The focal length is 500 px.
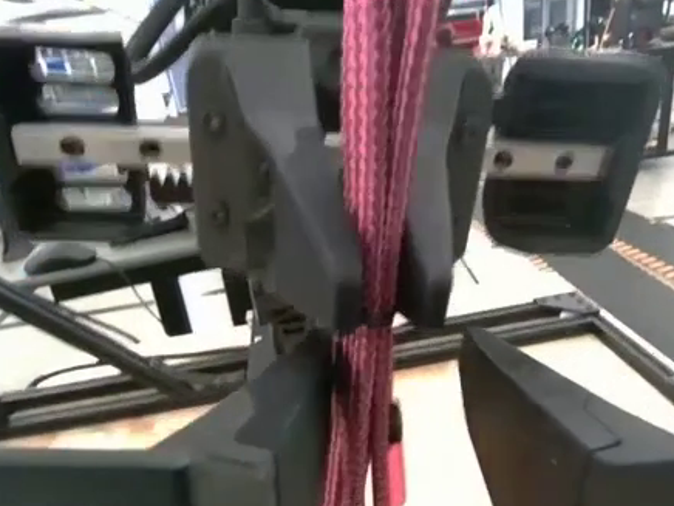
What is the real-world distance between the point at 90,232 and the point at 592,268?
288.0cm

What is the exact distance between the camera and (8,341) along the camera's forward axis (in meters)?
2.851

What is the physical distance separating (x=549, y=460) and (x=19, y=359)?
10.274 ft

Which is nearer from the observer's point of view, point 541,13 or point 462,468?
point 462,468

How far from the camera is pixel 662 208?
3.325m

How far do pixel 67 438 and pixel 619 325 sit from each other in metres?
0.661

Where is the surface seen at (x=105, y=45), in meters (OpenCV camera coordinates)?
(-0.061, -0.055, 0.133)

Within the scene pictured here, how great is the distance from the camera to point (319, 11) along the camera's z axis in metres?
0.153

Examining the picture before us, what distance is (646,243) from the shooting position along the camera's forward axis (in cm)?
283.5

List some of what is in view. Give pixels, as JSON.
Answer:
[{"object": "dark red braided cable", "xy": [377, 215]}]

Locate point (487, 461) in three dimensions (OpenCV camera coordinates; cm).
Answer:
(2.6, 3.7, 8.6)

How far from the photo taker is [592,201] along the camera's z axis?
16.1cm

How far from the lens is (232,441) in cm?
6.0

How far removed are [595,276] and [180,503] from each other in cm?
284.1

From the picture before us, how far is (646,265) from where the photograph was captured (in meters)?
2.570

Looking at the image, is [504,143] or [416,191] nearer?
[416,191]

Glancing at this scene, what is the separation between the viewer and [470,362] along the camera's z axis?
9.4 cm

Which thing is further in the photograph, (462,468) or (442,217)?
(462,468)
